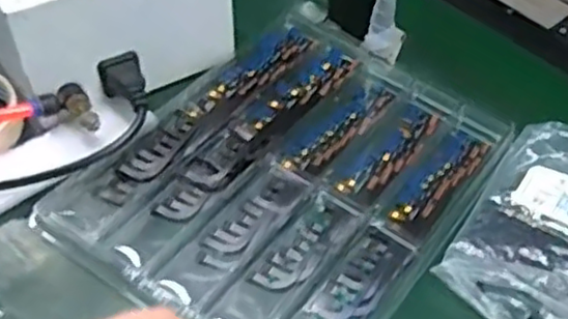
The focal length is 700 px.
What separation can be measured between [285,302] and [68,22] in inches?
9.10

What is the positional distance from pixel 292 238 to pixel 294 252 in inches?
0.42

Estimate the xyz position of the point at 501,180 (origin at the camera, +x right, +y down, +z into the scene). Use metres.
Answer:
(0.156, 0.015, 0.492)

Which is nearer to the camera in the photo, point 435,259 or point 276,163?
point 435,259

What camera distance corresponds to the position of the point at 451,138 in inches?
20.65

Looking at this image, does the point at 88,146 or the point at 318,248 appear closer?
the point at 318,248

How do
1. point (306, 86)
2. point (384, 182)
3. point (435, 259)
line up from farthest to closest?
point (306, 86) > point (384, 182) > point (435, 259)

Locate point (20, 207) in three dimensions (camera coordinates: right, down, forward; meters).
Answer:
(-0.170, 0.032, 0.476)

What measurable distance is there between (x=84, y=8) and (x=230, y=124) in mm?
122

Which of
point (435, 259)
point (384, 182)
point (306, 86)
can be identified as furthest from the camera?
point (306, 86)

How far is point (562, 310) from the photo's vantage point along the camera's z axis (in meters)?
0.39

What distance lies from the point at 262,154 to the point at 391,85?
5.10 inches

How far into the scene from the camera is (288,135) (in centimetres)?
51.5

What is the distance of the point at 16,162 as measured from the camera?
1.637 ft

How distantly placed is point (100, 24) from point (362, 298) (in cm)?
25.5

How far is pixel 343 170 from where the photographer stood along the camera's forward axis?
50.0 cm

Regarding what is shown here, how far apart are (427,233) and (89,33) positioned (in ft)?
0.87

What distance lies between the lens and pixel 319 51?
577 millimetres

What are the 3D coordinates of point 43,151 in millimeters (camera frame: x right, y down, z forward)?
(-165, -5, 505)

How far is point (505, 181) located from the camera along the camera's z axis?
19.33 inches

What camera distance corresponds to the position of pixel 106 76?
0.52 metres

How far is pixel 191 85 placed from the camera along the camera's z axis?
21.15 inches

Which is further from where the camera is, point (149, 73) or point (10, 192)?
point (149, 73)
